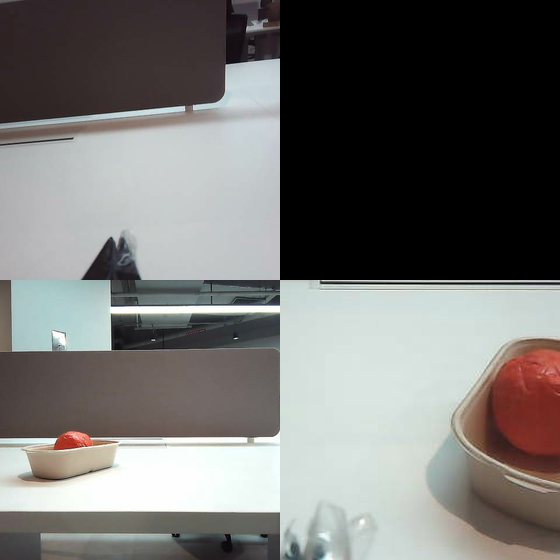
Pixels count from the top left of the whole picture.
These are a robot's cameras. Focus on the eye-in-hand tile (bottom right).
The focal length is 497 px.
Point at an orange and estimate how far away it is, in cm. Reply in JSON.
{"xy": [548, 401], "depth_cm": 32.4}
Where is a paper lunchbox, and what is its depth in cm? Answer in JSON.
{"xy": [518, 483], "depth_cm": 27.3}
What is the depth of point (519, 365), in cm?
34.7
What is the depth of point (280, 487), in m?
0.335
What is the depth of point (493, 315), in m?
0.591
